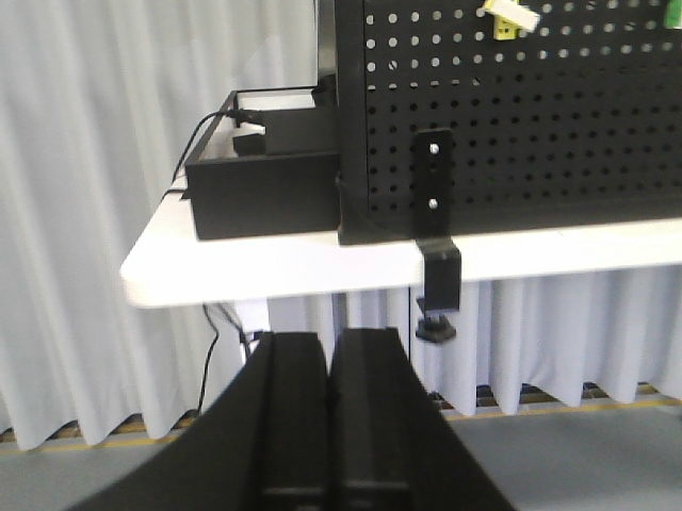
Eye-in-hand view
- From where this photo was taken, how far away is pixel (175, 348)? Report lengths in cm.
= 136.6
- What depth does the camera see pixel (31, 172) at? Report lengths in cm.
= 113.5
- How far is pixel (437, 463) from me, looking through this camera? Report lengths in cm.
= 7.3
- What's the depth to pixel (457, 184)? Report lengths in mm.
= 431
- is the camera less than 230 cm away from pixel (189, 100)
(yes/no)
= yes
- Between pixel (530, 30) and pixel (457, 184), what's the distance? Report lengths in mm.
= 124
